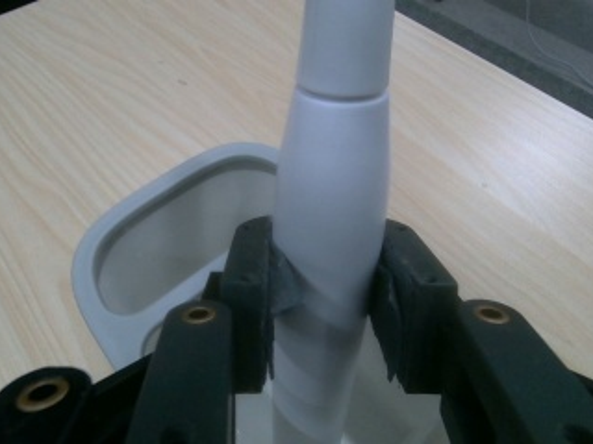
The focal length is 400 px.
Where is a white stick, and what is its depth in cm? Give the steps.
Pixel: (334, 163)
Opposite edges: (273, 215), (382, 227)
Span in pixels = sqrt((382 - 273)^2 + (227 - 215)^2) = 110 px
Actual span: about 2.3 cm
Distance = focal length * actual span / span in pixels = 400 * 2.3 / 110 = 8.4 cm
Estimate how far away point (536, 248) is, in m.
0.242
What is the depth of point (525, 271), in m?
0.234
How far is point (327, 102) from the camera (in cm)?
7.3
